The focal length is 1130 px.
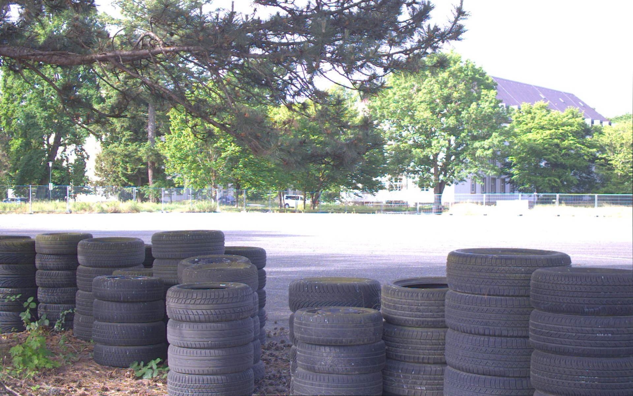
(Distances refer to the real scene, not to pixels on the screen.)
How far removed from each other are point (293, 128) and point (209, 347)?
8.42ft

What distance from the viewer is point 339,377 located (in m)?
6.92

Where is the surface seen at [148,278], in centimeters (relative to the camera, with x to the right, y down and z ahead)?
(-151, 76, 1032)

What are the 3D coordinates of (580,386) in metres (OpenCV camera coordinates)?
(1.38, 0.99, 5.86)

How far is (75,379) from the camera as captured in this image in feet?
29.5

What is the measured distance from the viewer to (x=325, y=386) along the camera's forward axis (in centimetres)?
692

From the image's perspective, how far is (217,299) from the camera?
7.86m

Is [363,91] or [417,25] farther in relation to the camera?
[417,25]

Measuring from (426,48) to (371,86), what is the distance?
2.23ft

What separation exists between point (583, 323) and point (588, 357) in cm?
17

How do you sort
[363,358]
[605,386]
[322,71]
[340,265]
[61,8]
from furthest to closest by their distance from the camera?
[340,265] > [61,8] > [322,71] > [363,358] > [605,386]

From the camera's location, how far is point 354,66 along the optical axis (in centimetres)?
953

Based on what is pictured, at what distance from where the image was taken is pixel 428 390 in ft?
23.3

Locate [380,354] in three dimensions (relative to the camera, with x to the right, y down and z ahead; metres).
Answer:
(0.41, 0.99, 7.00)

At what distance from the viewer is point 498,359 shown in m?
6.44

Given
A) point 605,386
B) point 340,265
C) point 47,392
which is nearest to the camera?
point 605,386

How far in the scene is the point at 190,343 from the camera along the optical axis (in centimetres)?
790

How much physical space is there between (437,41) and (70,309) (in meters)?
4.53

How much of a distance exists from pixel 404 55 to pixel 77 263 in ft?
12.8

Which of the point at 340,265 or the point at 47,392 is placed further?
the point at 340,265

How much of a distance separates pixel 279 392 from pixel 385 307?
1.42 m

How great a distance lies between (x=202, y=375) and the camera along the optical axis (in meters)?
7.86

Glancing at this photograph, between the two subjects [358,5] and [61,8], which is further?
[61,8]
